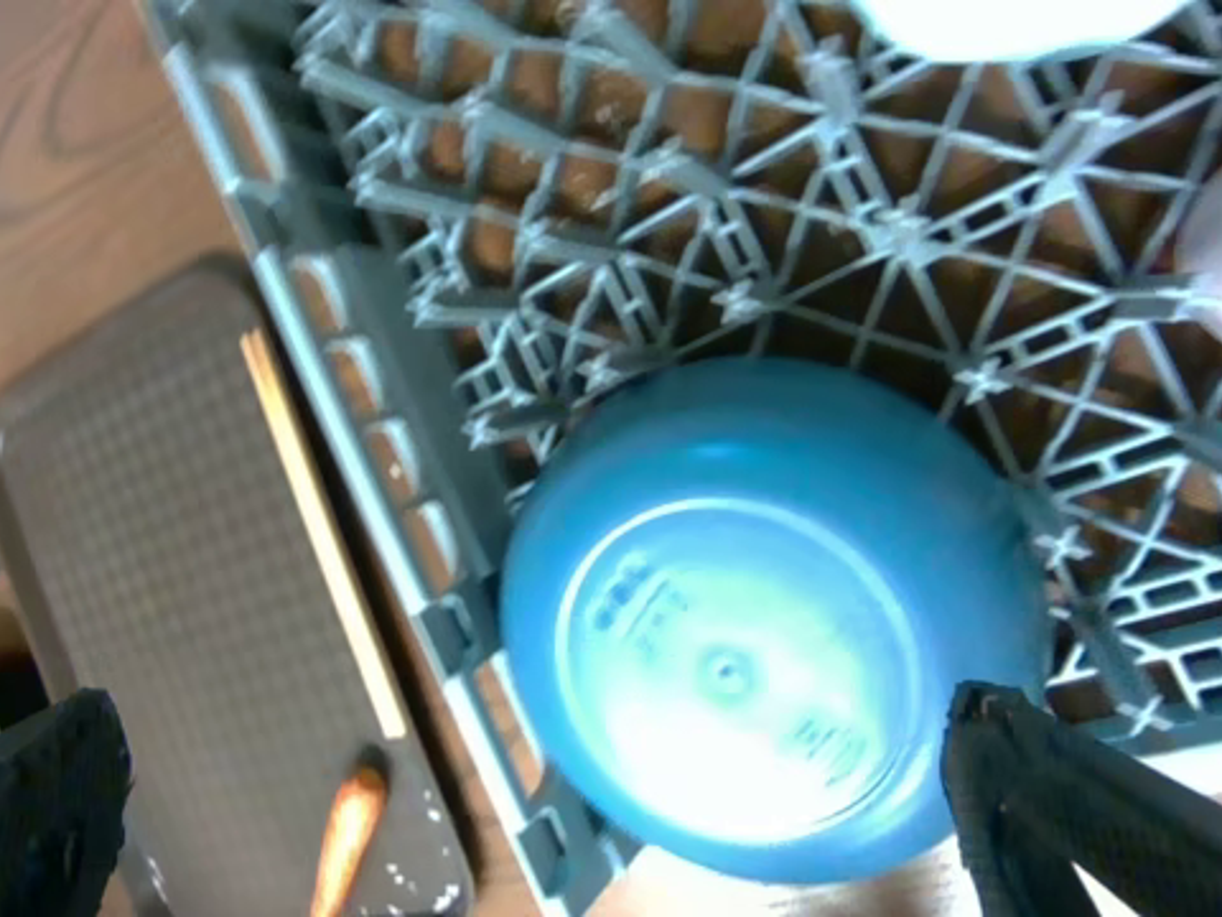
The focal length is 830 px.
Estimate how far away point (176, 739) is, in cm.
55.4
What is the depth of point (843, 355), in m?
0.332
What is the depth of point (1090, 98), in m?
0.279
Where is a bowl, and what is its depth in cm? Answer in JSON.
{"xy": [770, 571], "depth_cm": 26.0}
